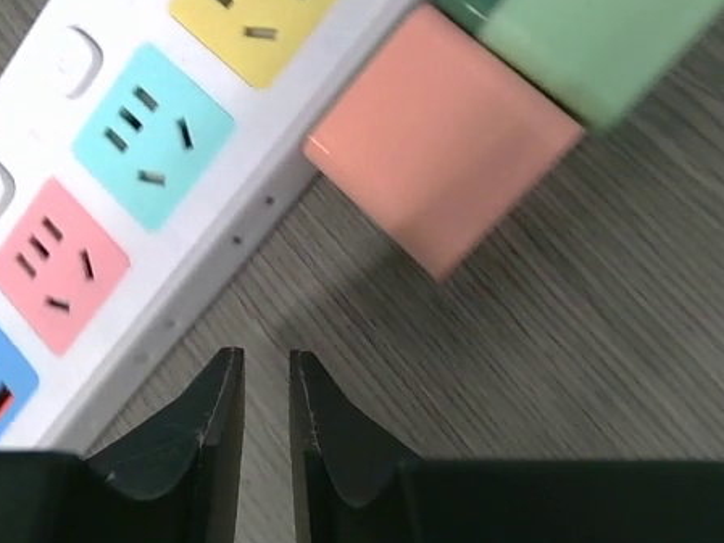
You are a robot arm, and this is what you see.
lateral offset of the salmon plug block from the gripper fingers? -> 0.037 m right.
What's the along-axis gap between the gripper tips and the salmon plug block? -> ~0.025 m.
